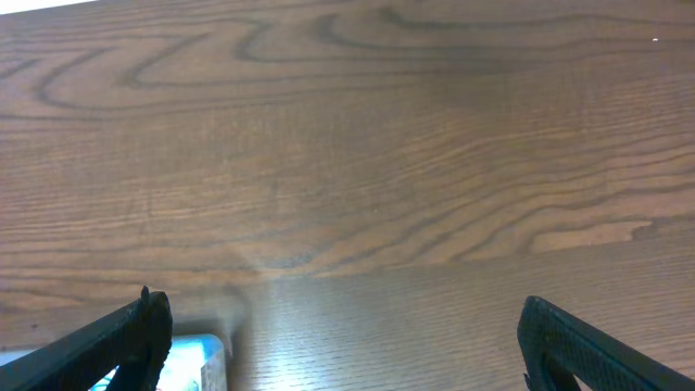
Prompt: distance from camera to point 445,298?
A) 702 millimetres B) 351 millimetres
Response: B

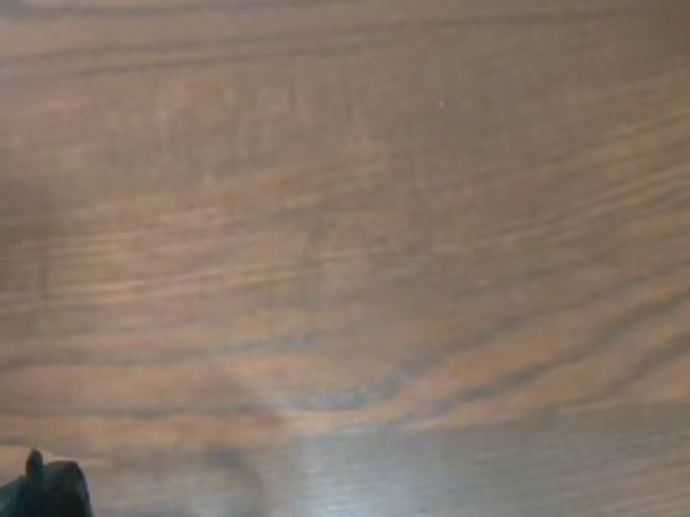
Prompt: distance from camera to point 513,480?
A) 165 millimetres B) 348 millimetres C) 240 millimetres
Response: B

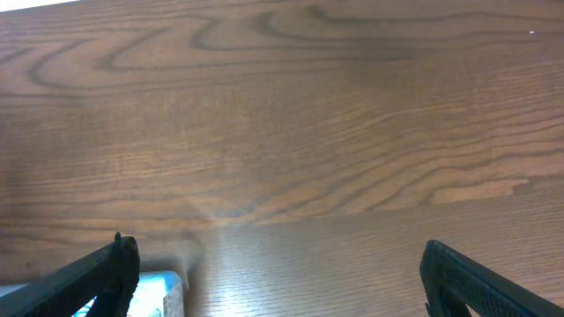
Prompt: distance from camera to point 184,72?
A) 270 millimetres B) 393 millimetres
Response: B

